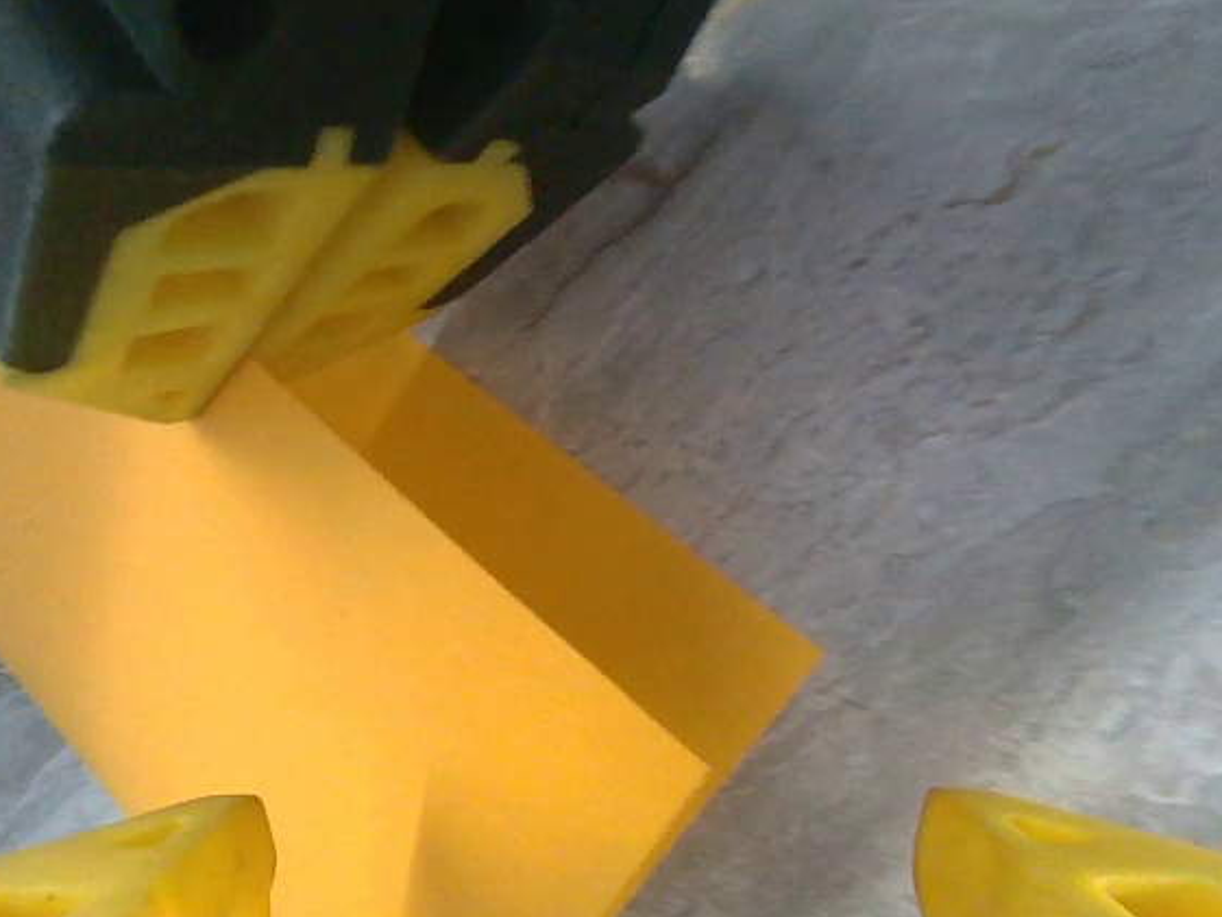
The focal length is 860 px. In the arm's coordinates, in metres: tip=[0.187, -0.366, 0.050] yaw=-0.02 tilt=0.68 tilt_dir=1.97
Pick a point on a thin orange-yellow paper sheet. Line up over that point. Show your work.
Thin orange-yellow paper sheet: at (475, 704)
Where the gripper would land: (589, 841)
Offset right in the picture ≈ -0.012 m
Offset up in the picture ≈ 0.015 m
Picture right, in the arm's axes = (cos(yaw), sin(yaw)) = (cos(-0.02), sin(-0.02)) = (1.000, -0.020)
Picture up, in the arm's axes = (-sin(yaw), cos(yaw)) = (0.020, 1.000)
Move = offset right × picture right + offset up × picture up = -0.012 × (1.000, -0.020) + 0.015 × (0.020, 1.000) = (-0.012, 0.015) m
New position = tip + move = (0.187, -0.366) + (-0.012, 0.015) = (0.175, -0.351) m
Distance to move = √((-0.012)² + 0.015²) = 0.019 m
Lined up already (within 0.02 m)? 0.019 < 0.02, so yes
